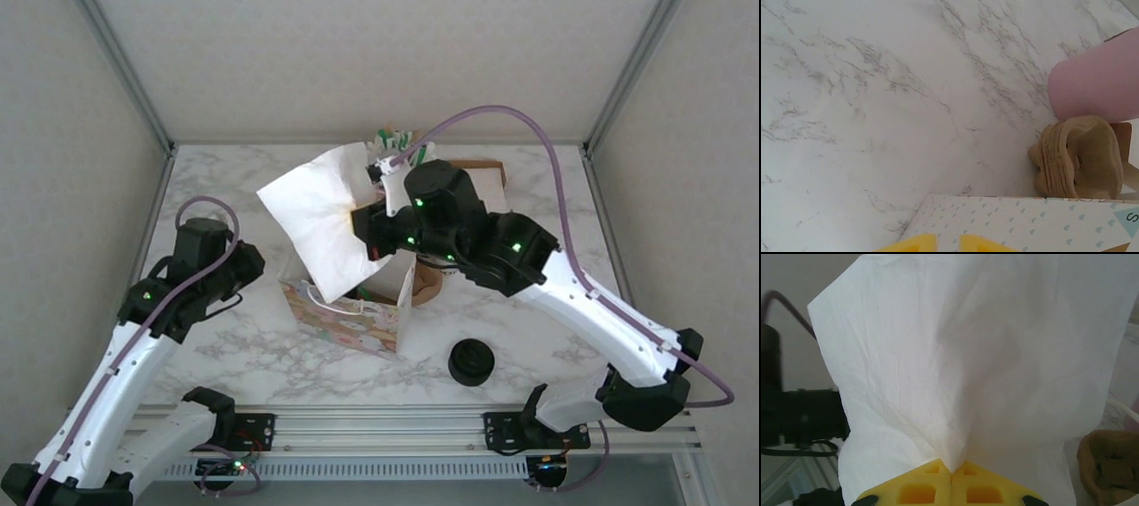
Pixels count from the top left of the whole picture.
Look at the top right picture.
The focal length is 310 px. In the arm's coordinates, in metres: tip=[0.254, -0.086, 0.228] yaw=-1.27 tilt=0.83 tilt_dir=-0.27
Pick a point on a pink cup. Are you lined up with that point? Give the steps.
Pink cup: pixel (1115, 83)
Going straight down, the gripper lands at: (828, 218)
Gap right in the picture ≈ 0.287 m
Gap up in the picture ≈ 0.154 m
Picture right, in the arm's axes = (cos(yaw), sin(yaw)) = (cos(-1.27), sin(-1.27)) = (0.296, -0.955)
Picture up, in the arm's axes = (-sin(yaw), cos(yaw)) = (0.955, 0.296)
Move = gap right × picture right + gap up × picture up = 0.287 × (0.296, -0.955) + 0.154 × (0.955, 0.296) = (0.232, -0.229) m
New position = tip + move = (0.254, -0.086) + (0.232, -0.229) = (0.486, -0.315) m
Distance to move = √(0.232² + (-0.229)²) = 0.326 m
Lined up (within 0.02 m)? 0.326 ≥ 0.02, so no
